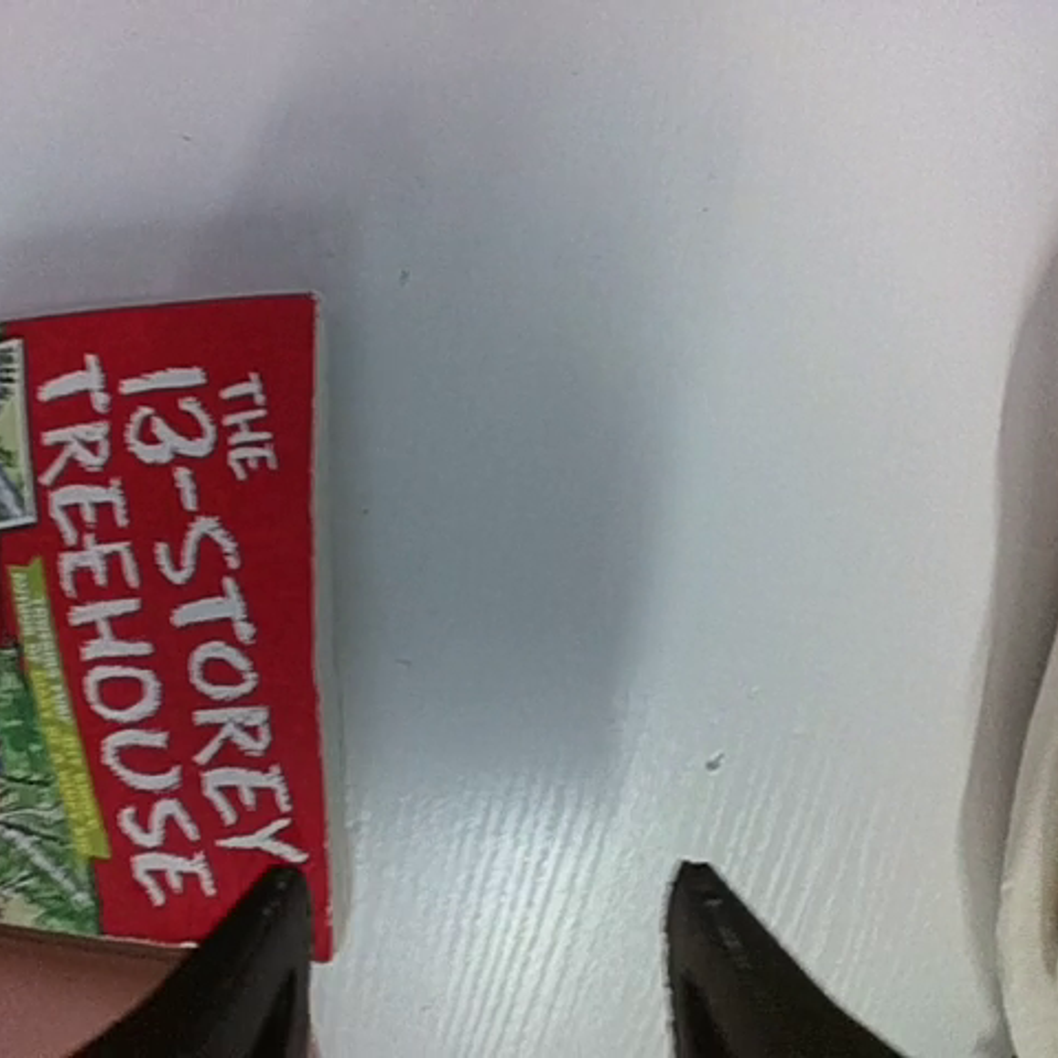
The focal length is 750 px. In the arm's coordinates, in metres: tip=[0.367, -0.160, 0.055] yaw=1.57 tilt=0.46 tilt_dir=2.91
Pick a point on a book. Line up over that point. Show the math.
Book: pixel (73, 710)
Going straight down, the gripper lands at: (471, 763)
Error right in the picture ≈ -0.081 m
Error up in the picture ≈ 0.013 m
Picture right, in the arm's axes = (cos(yaw), sin(yaw)) = (cos(1.57), sin(1.57)) = (0.001, 1.000)
Picture up, in the arm's axes = (-sin(yaw), cos(yaw)) = (-1.000, 0.001)
Move = error right × picture right + error up × picture up = -0.081 × (0.001, 1.000) + 0.013 × (-1.000, 0.001) = (-0.013, -0.081) m
Target = tip + move = (0.367, -0.160) + (-0.013, -0.081) = (0.354, -0.241) m
Length of the move = √((-0.013)² + (-0.081)²) = 0.082 m
Lined up before moving (within 0.02 m)? 0.082 ≥ 0.02, so no
